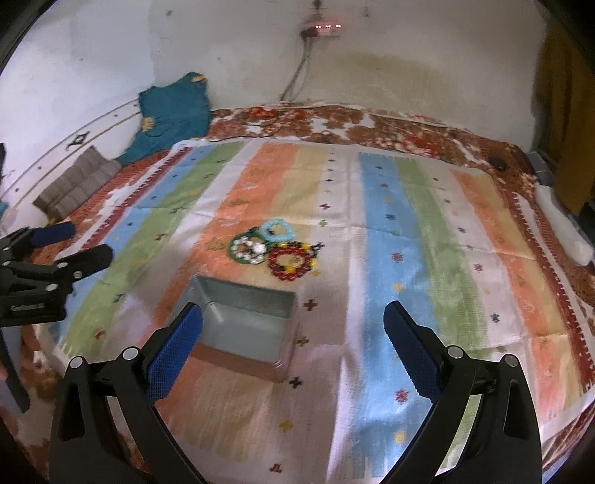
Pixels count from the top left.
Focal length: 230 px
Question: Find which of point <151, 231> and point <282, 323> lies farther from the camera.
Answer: point <151, 231>

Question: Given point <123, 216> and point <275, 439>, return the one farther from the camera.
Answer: point <123, 216>

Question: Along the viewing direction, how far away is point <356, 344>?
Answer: 26.1 cm

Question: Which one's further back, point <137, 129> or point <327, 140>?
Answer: point <137, 129>

